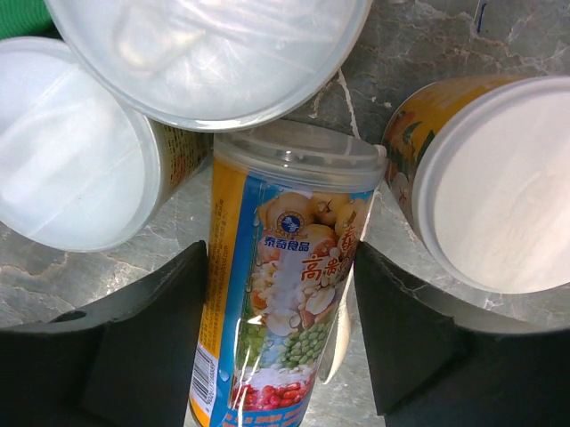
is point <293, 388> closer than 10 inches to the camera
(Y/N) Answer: Y
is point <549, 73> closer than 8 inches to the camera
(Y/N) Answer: Y
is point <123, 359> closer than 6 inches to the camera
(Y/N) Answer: Y
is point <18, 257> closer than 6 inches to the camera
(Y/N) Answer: N
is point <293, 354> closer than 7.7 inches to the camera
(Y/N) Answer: Y
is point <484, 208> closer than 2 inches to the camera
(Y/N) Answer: N
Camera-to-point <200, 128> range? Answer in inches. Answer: Around 3.5 inches
